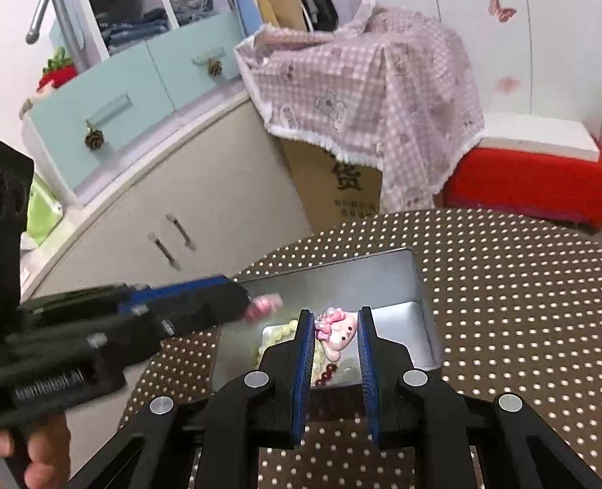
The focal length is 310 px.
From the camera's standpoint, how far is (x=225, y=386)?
76mm

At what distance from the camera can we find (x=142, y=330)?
95 millimetres

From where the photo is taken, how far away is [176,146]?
71.9 centimetres

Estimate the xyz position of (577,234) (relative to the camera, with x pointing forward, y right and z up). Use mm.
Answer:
(222, 280, 11)

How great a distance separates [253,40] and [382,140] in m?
0.49

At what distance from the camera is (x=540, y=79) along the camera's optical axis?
0.89m

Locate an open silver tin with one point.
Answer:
(411, 275)

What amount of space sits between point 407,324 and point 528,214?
1157 mm

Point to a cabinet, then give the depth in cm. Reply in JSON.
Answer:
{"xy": [189, 195], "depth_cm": 76.9}

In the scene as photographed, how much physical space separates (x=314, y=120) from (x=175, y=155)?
0.39m

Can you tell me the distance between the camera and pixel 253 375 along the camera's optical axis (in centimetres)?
8.1

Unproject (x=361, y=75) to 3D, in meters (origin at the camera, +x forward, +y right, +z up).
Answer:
(0.637, 0.133, 0.397)

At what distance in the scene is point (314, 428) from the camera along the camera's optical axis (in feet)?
0.65

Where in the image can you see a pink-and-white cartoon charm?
(339, 337)

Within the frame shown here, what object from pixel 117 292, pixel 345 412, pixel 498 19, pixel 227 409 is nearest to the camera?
pixel 227 409

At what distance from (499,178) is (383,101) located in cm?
66.7

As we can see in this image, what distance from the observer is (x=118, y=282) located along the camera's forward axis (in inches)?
24.85

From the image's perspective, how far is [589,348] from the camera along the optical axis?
149 mm

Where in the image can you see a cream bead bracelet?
(281, 332)

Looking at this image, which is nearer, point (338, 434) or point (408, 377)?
point (408, 377)

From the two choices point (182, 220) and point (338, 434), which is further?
point (182, 220)
